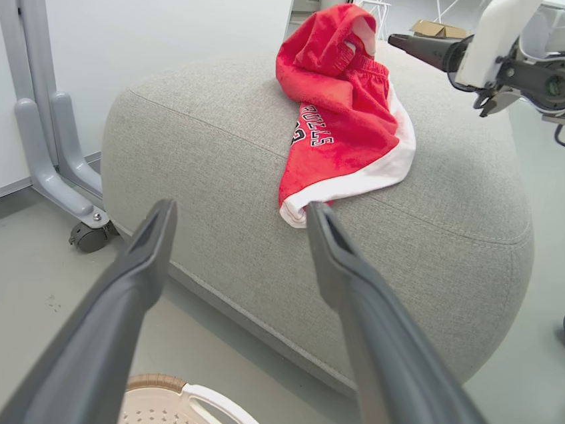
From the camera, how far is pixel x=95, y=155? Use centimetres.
Looks like 70.0 centimeters.
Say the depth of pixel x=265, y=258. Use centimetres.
36.5 centimeters.
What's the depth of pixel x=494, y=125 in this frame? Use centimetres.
Approximately 49.7 centimeters.
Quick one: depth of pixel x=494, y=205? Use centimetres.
Looks like 33.2 centimeters.
